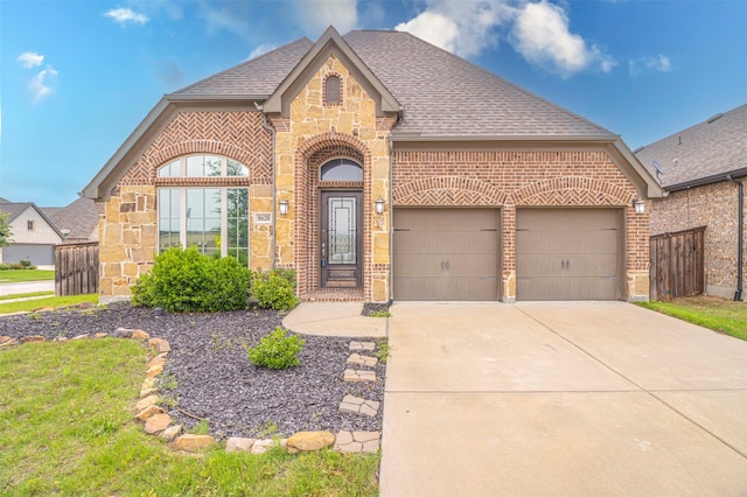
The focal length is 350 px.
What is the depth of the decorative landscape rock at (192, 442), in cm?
260.5
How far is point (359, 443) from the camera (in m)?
2.646
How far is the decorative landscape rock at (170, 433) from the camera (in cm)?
273.2
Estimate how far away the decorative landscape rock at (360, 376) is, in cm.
386.7
